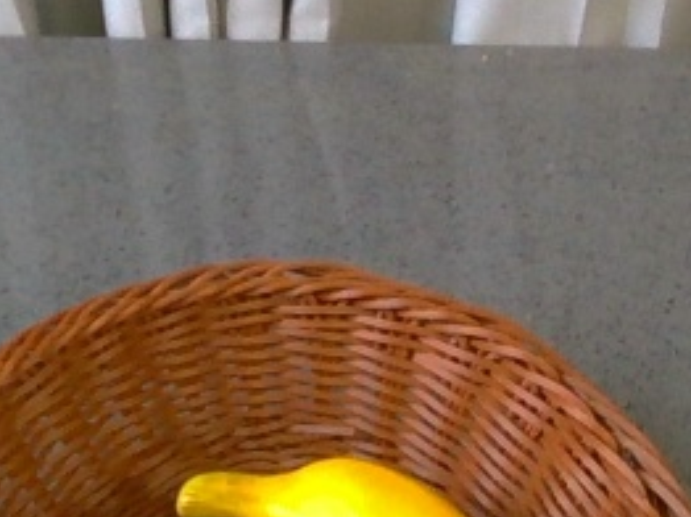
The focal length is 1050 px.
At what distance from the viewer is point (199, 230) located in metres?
0.493

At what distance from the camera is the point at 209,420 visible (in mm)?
373

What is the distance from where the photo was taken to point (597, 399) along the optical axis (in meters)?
0.327

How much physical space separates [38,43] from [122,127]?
11.7 centimetres

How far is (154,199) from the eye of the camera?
0.510m

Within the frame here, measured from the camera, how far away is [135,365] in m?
0.359

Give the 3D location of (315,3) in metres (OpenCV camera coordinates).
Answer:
(-0.018, -0.149, 0.603)

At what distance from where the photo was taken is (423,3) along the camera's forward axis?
627mm

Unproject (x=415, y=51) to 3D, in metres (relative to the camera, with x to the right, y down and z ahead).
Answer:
(0.042, -0.125, 0.624)

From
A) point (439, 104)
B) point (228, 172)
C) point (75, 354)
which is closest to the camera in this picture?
point (75, 354)

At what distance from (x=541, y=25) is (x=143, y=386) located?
0.360 m

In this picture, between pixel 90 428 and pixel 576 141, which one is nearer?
pixel 90 428

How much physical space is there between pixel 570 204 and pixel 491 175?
0.043m

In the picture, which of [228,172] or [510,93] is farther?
[510,93]

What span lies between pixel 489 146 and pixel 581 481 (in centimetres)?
25.5

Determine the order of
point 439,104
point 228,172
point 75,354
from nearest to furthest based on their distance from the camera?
point 75,354, point 228,172, point 439,104

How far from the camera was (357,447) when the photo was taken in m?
0.373

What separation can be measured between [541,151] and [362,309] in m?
0.219

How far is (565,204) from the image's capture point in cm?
50.8

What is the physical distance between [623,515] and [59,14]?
487 millimetres

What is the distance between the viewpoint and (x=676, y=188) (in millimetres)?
518

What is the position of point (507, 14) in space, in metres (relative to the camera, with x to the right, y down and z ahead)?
(0.094, -0.142, 0.603)
